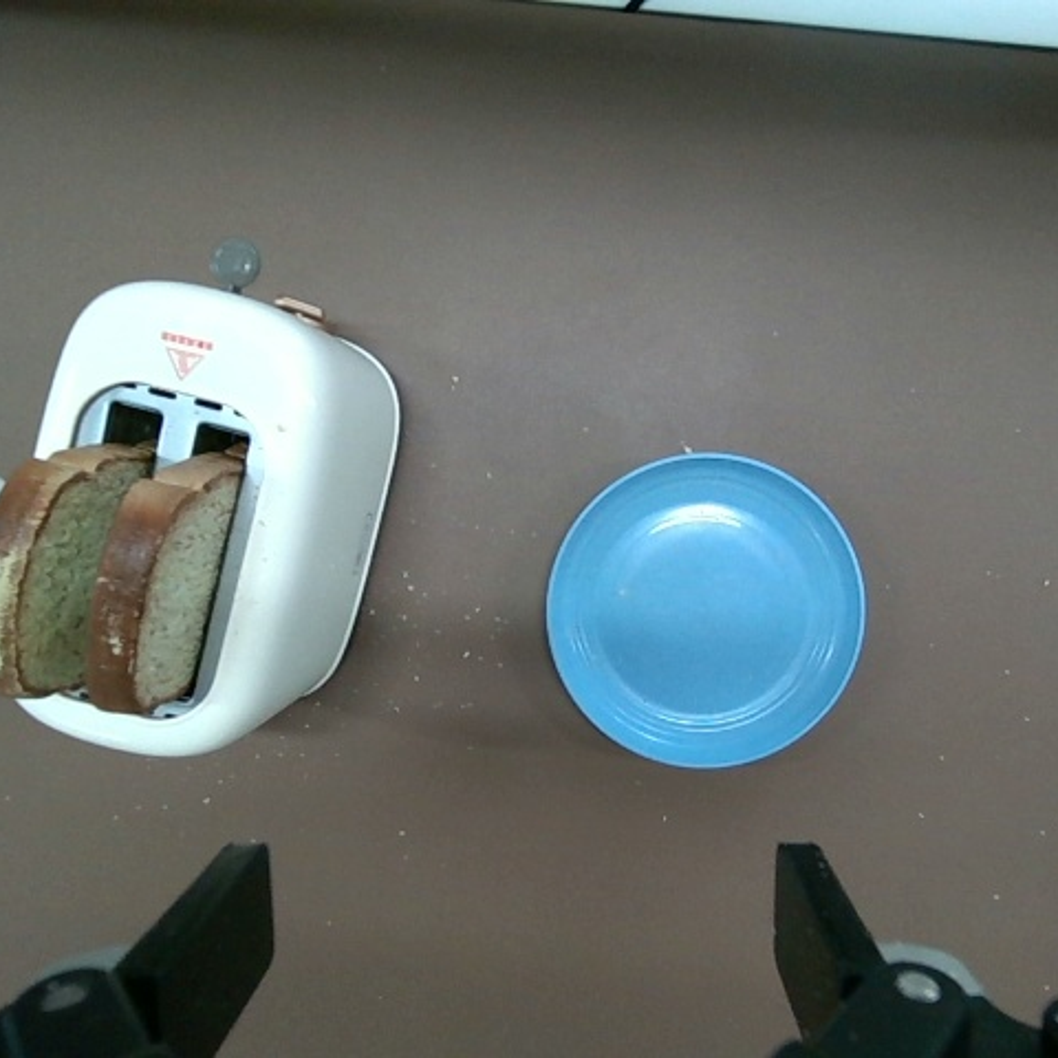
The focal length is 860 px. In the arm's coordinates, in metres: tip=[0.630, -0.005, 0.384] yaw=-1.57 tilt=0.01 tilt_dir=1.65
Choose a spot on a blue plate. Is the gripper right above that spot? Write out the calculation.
Blue plate: pixel (708, 600)
Spot straight below the gripper: (569, 586)
Offset right in the image: about 0.087 m
Offset up in the image: about -0.013 m
Image right, in the arm's axes = (cos(yaw), sin(yaw)) = (cos(-1.57), sin(-1.57)) = (0.001, -1.000)
Image up, in the arm's axes = (-sin(yaw), cos(yaw)) = (1.000, 0.001)
Move = offset right * image right + offset up * image up = 0.087 * (0.001, -1.000) + (-0.013) * (1.000, 0.001) = (-0.013, -0.087) m
Goal = tip + move = (0.630, -0.005) + (-0.013, -0.087) = (0.617, -0.092) m
Distance to move = sqrt((-0.013)^2 + (-0.087)^2) = 0.088 m
Lined up (within 0.02 m)? 0.088 >= 0.02, so no
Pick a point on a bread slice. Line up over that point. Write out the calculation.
Bread slice: pixel (51, 516)
Spot straight below the gripper: (569, 586)
Offset right in the image: about -0.197 m
Offset up in the image: about 0.060 m
Image right, in the arm's axes = (cos(yaw), sin(yaw)) = (cos(-1.57), sin(-1.57)) = (0.001, -1.000)
Image up, in the arm's axes = (-sin(yaw), cos(yaw)) = (1.000, 0.001)
Move = offset right * image right + offset up * image up = -0.197 * (0.001, -1.000) + 0.060 * (1.000, 0.001) = (0.060, 0.197) m
Goal = tip + move = (0.630, -0.005) + (0.060, 0.197) = (0.690, 0.192) m
Distance to move = sqrt(0.060^2 + 0.197^2) = 0.206 m
Already lined up (within 0.02 m)? 0.206 >= 0.02, so no
